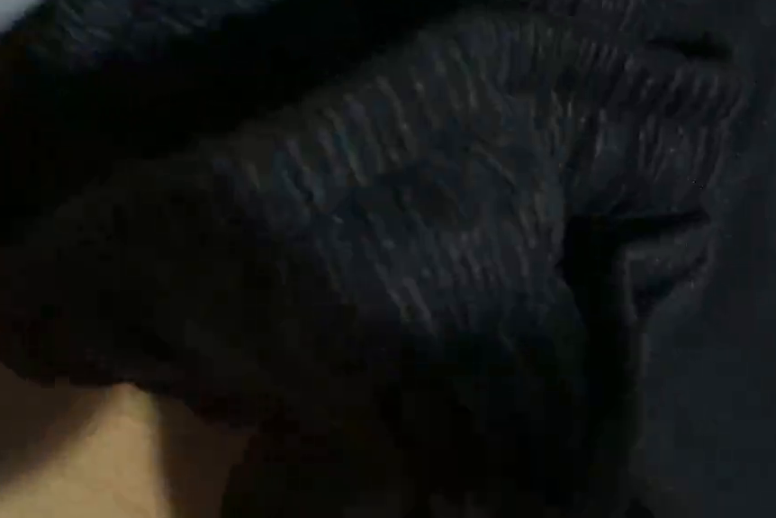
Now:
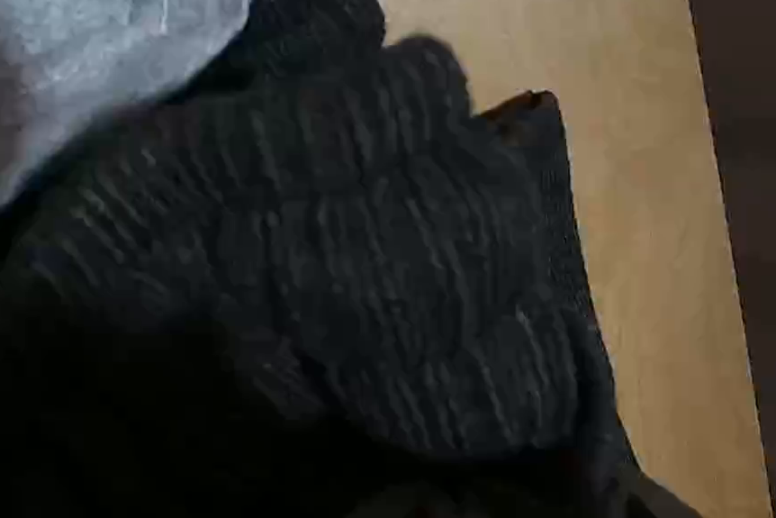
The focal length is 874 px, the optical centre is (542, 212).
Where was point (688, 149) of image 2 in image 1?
out of view
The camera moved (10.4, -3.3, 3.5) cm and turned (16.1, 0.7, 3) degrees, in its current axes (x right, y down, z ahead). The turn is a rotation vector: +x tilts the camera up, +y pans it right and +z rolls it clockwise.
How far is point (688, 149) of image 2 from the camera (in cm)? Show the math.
Same point in image 1: out of view, so can't triangulate
Depth ≈ 30.2 cm
